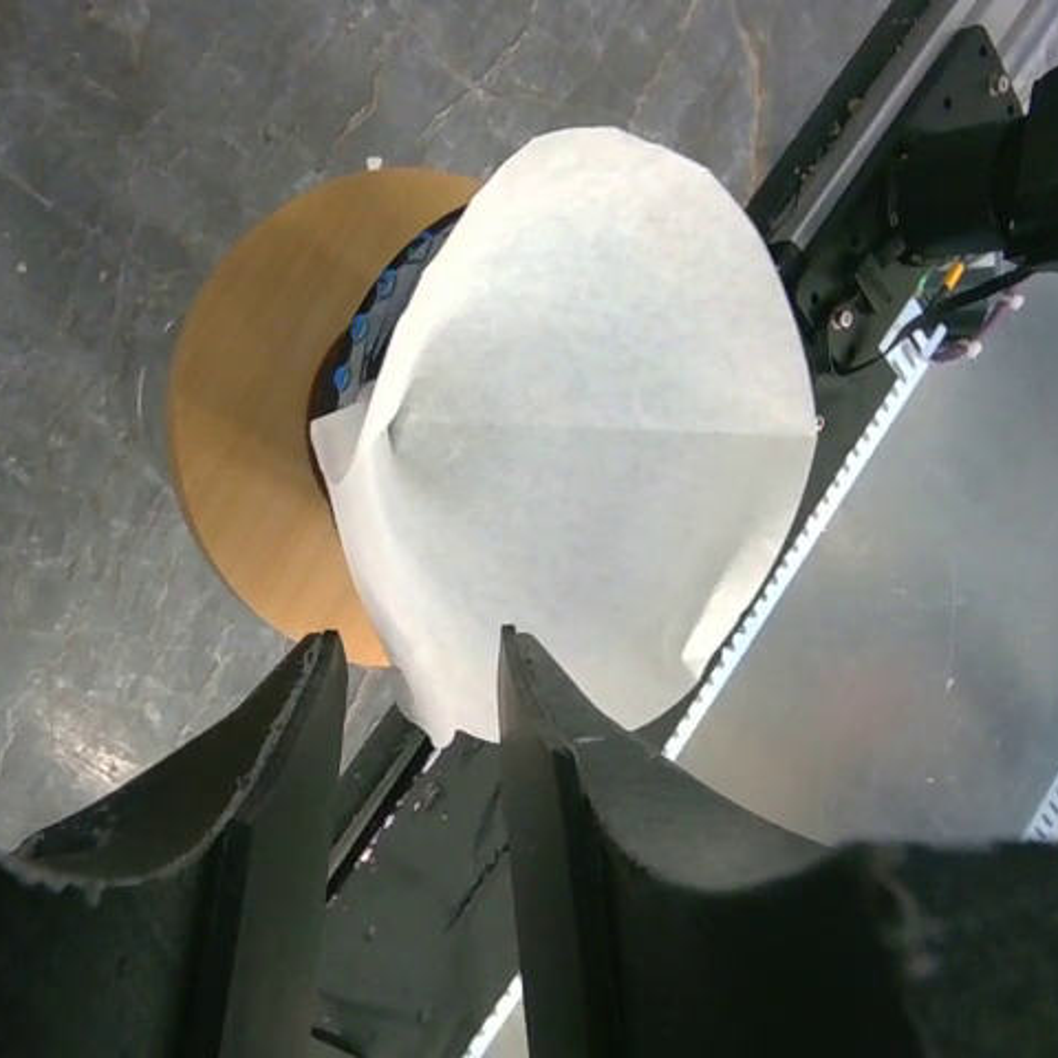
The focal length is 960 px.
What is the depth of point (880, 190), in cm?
48.8
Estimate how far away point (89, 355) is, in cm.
32.9
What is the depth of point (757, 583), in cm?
19.5
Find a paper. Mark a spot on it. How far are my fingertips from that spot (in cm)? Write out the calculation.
Where the fingertips would meet: at (418, 650), depth: about 14.9 cm
Paper: at (567, 461), depth: about 21.0 cm
Forward = object depth - fingertip depth = 21.0 - 14.9 = 6.1 cm
Right of the fingertips: about 3.2 cm
Down from the fingertips: about -3.4 cm
Distance = sqrt(forward^2 + right^2 + down^2) = sqrt(6.1^2 + 3.2^2 + (-3.4)^2) = 7.7 cm
